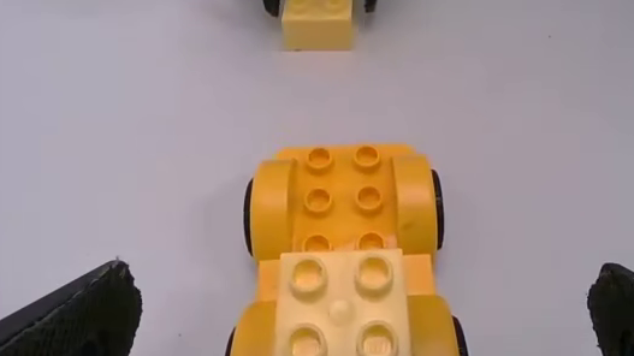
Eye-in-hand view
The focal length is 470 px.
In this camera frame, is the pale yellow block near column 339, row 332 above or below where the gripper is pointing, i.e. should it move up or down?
Down.

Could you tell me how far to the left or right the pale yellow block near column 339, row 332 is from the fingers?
Left: 0.5 cm.

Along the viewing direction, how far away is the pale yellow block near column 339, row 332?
10.9 cm.

